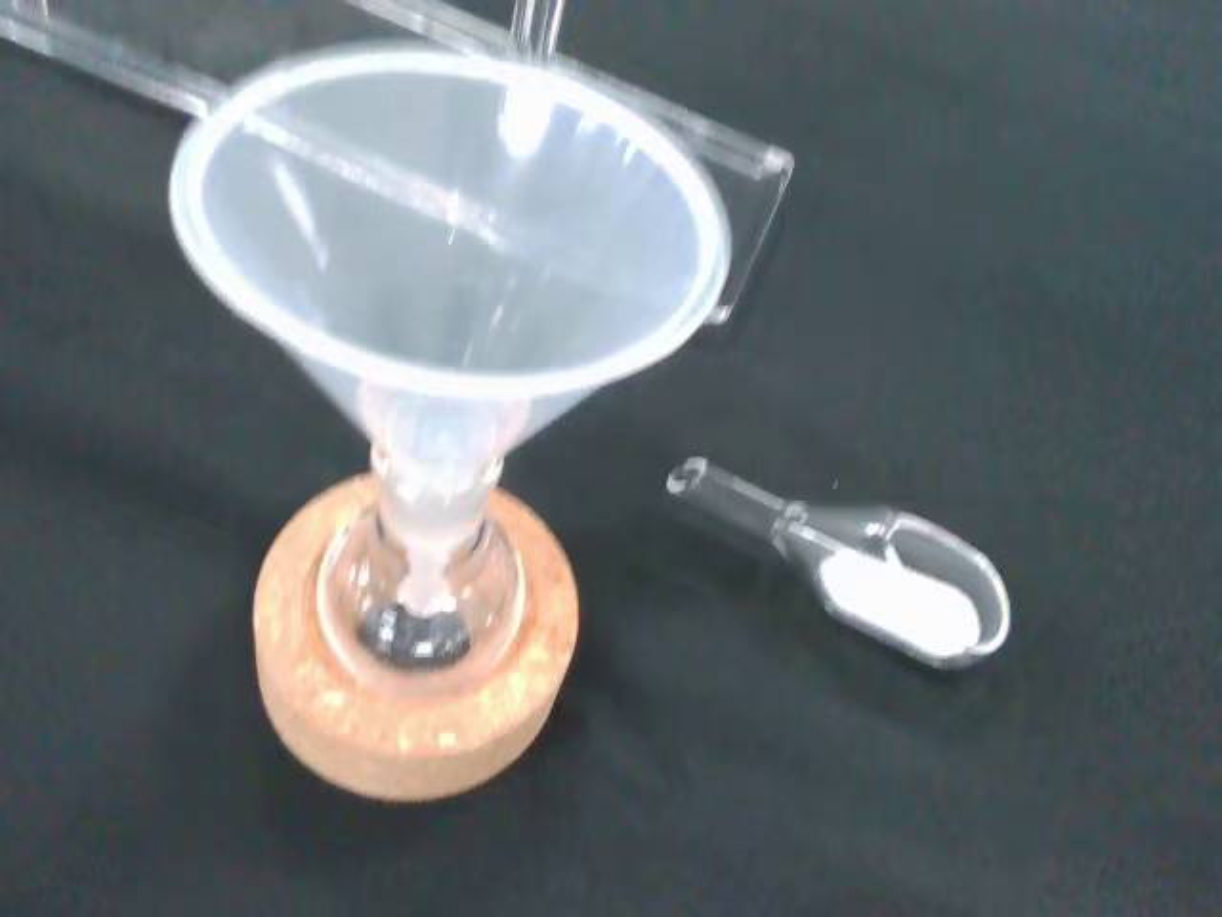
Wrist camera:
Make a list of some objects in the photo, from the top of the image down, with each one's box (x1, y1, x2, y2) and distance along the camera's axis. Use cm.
1. glass round-bottom flask: [317, 449, 525, 695]; 26.4 cm
2. glass weighing scoop: [666, 457, 1010, 669]; 34.1 cm
3. round cork stand: [254, 474, 579, 800]; 26.4 cm
4. white powder: [819, 550, 981, 659]; 34.0 cm

